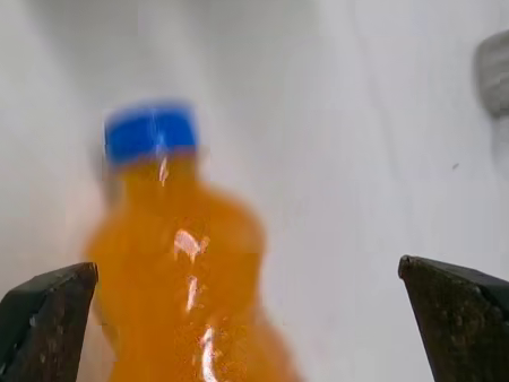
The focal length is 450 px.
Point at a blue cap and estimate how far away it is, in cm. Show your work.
Position in the image: (154, 130)
Endpoints: (105, 140), (194, 122)
Apparent size = sqrt((194 - 105)**2 + (140 - 122)**2) = 91 px
Real size ~ 2.9 cm
Distance from the camera = focal length * real size / apparent size = 450 * 2.9 / 91 = 14.3 cm
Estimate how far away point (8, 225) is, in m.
0.142
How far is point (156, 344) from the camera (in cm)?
12.9
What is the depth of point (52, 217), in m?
0.152
